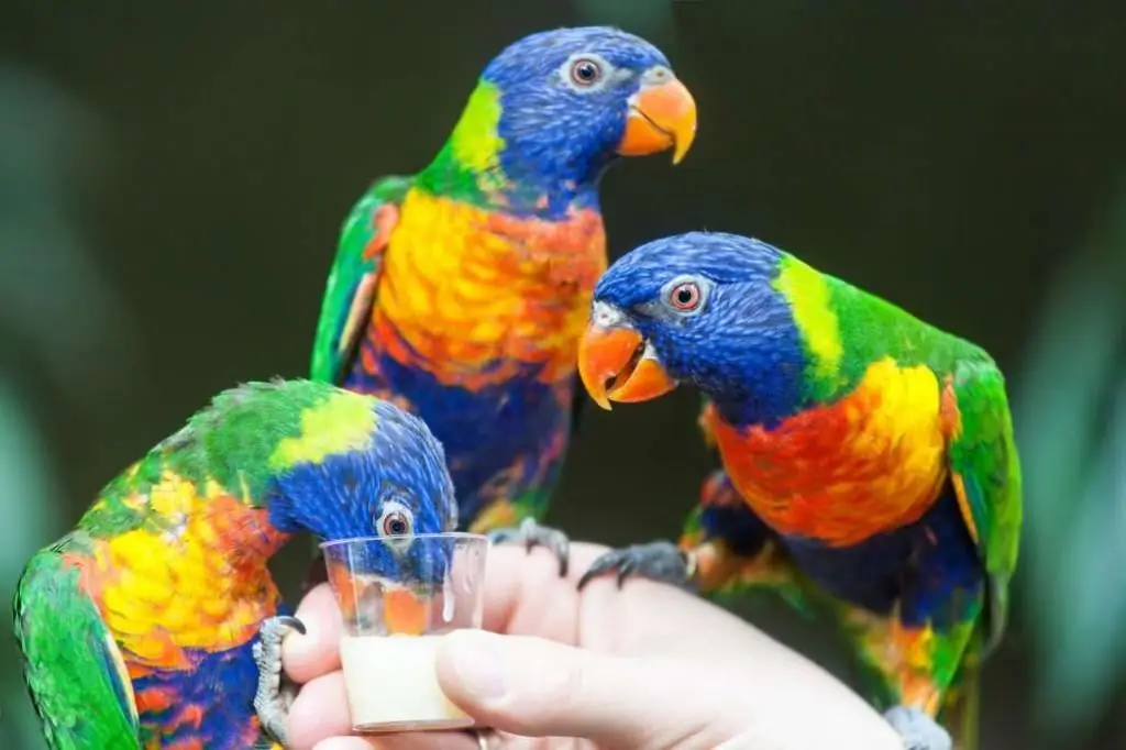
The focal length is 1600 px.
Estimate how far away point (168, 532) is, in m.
0.397
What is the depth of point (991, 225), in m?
0.548
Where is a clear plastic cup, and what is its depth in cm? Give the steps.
Position in the image: (405, 622)
Edges: (388, 731), (416, 535)
Span in the image = √((416 - 388)² + (731 - 535)²) = 198 px
Actual span ≈ 4.6 cm
Depth = focal length · actual span / span in the image = 1600 · 4.6 / 198 = 37.2 cm
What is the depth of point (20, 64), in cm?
52.9
